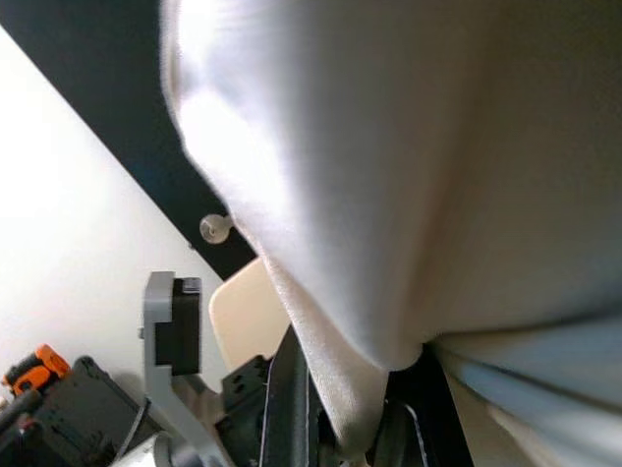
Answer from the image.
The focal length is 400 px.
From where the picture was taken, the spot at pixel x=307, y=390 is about 6.9 cm away.
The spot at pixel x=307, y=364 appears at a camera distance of 7.2 cm.
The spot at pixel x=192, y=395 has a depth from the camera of 16.6 cm.
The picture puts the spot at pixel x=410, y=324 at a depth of 6.2 cm.
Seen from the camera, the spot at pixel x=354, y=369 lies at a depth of 6.4 cm.
